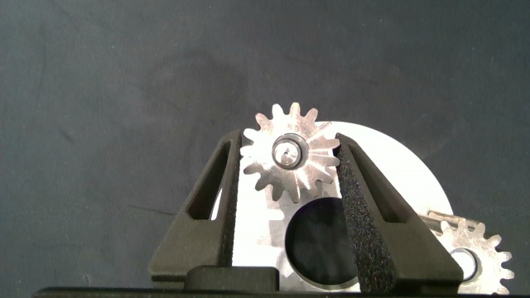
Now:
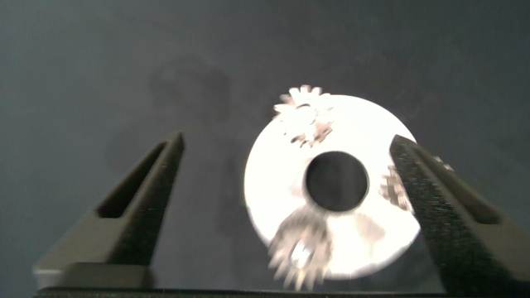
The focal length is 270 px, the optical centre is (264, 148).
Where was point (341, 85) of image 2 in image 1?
[341, 108]
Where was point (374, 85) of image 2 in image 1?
[384, 108]
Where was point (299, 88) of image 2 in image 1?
[286, 108]
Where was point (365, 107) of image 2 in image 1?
[371, 137]
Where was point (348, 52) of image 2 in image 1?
[350, 64]
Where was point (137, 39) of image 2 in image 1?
[78, 42]
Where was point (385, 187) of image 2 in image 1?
hidden
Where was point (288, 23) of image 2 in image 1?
[272, 25]
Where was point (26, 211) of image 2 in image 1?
out of view
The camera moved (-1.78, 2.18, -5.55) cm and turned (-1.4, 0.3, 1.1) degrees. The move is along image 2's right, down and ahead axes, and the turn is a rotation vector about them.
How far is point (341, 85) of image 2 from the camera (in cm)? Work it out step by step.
Same point in image 1: (341, 108)
Lens distortion: small
Without the rotation = (341, 108) rotated by (1.4, -0.3, -1.1) degrees = (339, 100)
Shift in y = 100 - 85 = 15 px
Pixels from centre = 100 - 148 = -48 px
Depth = (focal length × move down - pixels from centre × move ahead) / shift = (270 × 2.18 - (-48) × (-5.55)) / 15 = (588.6 - 266.4) / 15 = 322.2 / 15 = 21.5 cm
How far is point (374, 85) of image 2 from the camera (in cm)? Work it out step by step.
Same point in image 1: (384, 108)
Lens distortion: small
Without the rotation = (384, 108) rotated by (1.4, -0.3, -1.1) degrees = (382, 99)
Shift in y = 99 - 85 = 14 px
Pixels from centre = 99 - 148 = -49 px
Depth = (focal length × move down - pixels from centre × move ahead) / shift = (270 × 2.18 - (-49) × (-5.55)) / 14 = (588.6 - 271.95) / 14 = 316.65 / 14 = 22.6 cm
